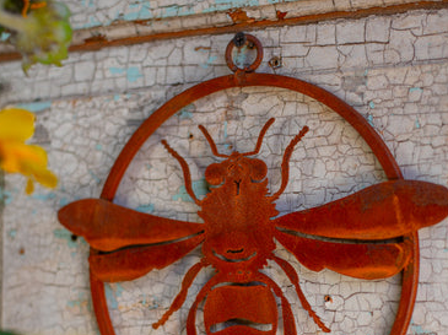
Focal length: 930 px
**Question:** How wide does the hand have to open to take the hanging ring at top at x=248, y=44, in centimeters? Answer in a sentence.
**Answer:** The hanging ring at top at x=248, y=44 is approximately 2.5 centimeters in width.

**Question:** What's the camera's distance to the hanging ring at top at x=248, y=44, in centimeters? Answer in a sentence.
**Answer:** From the viewpoint of this photo, the hanging ring at top at x=248, y=44 is 64.4 centimeters away.

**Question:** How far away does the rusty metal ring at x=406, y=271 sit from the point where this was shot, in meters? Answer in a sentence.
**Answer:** The distance from the camera to the rusty metal ring at x=406, y=271 is 0.600 meters.

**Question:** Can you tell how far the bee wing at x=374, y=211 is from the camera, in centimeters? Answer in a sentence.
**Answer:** Measured from the camera, the bee wing at x=374, y=211 is 59.0 centimeters away.

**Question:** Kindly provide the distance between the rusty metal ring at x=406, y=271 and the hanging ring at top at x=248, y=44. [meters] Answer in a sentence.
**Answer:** The real-world distance between the rusty metal ring at x=406, y=271 and the hanging ring at top at x=248, y=44 is approximately 0.192 meters.

